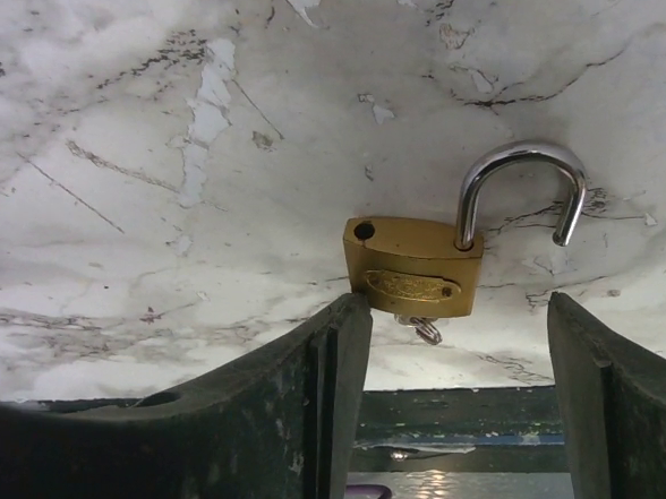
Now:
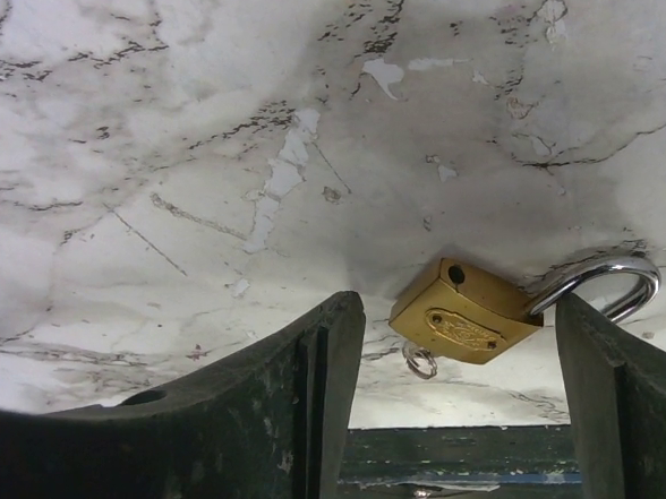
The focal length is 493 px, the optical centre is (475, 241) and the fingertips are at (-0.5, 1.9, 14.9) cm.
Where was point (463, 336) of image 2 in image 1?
[413, 291]
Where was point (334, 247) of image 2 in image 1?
[274, 199]
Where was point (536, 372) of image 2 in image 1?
[501, 333]
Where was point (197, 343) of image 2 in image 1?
[149, 305]
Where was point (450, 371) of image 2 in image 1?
[411, 332]
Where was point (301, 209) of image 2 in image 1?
[233, 158]
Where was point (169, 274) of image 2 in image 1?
[105, 231]
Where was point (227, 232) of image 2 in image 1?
[157, 184]
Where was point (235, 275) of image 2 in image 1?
[174, 232]
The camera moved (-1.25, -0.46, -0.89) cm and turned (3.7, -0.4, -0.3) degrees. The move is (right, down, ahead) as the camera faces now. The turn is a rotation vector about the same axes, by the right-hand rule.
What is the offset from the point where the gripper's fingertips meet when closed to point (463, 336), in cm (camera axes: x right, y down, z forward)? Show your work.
In image 1: (413, 291)
Lens distortion: small
Corrected for the turn = (413, 291) rotated by (-3.7, 0.4, 0.3) degrees = (416, 323)
Shift in x = 416 - 463 = -47 px
Pixels from centre = 416 - 475 = -59 px
Depth = (focal length * move right - pixels from centre * move ahead) / shift = (493 * (-1.25) - (-59) * (-0.89)) / (-47) = (-616.25 - 52.51) / (-47) = -668.76 / (-47) = 14.2 cm
Right of the camera = (x - centre x) * depth / focal length = (463 - 475) * 14.2 / 493 = -0.3 cm
Down from the camera = (y - centre y) * depth / focal length = (336 - 241) * 14.2 / 493 = 2.7 cm
Offset = (right, down, depth) - fingertips = (-0.3, 2.7, 14.2) - (-0.5, 1.9, 14.9) = (0.2, 0.8, -0.7) cm
Between the fingers? yes
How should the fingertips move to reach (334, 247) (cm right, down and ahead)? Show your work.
In image 1: (274, 199)
Lens distortion: small
Corrected for the turn = (274, 199) rotated by (-3.7, 0.4, 0.3) degrees = (279, 230)
Shift in x = 279 - 334 = -55 px
Pixels from centre = 279 - 475 = -196 px
Depth = (focal length * move right - pixels from centre * move ahead) / shift = (493 * (-1.25) - (-196) * (-0.89)) / (-55) = (-616.25 - 174.44) / (-55) = -790.69 / (-55) = 14.4 cm
Right of the camera = (x - centre x) * depth / focal length = (334 - 475) * 14.4 / 493 = -4.1 cm
Down from the camera = (y - centre y) * depth / focal length = (247 - 241) * 14.4 / 493 = 0.2 cm
Offset = (right, down, depth) - fingertips = (-4.1, 0.2, 14.4) - (-0.5, 1.9, 14.9) = (-3.6, -1.7, -0.5) cm
Between the fingers? maybe
